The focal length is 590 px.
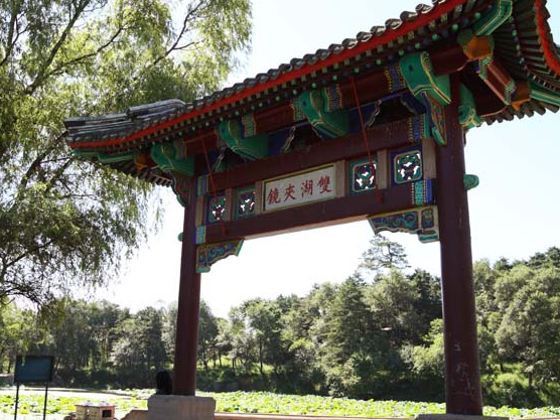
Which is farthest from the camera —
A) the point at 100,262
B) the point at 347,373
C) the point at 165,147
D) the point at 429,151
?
the point at 347,373

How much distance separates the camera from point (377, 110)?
5.90m

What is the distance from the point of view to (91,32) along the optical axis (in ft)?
38.7

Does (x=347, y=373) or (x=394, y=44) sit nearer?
(x=394, y=44)

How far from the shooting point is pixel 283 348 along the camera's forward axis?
4768cm

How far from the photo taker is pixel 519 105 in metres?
6.03

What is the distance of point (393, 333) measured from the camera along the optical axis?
42.3 meters

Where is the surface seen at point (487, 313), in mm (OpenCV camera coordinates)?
(15786, 7866, 45762)

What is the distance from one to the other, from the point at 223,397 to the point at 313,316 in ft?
66.1

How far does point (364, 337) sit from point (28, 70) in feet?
110

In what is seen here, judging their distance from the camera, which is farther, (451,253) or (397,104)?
(397,104)

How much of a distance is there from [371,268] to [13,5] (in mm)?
40865

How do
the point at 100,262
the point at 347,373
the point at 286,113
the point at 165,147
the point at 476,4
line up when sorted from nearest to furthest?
1. the point at 476,4
2. the point at 286,113
3. the point at 165,147
4. the point at 100,262
5. the point at 347,373

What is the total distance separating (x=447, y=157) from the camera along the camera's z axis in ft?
17.5

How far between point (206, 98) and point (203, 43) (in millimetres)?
5893

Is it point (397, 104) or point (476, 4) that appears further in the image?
point (397, 104)

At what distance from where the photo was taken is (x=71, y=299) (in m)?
10.3

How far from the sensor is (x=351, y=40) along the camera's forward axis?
210 inches

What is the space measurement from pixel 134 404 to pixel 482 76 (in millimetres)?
21438

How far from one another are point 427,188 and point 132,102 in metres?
6.90

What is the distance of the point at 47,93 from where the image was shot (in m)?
10.5

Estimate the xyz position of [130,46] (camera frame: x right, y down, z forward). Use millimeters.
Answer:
(-2964, -3234, 11602)

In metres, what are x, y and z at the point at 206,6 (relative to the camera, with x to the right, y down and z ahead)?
(-1.49, -4.16, 12.01)
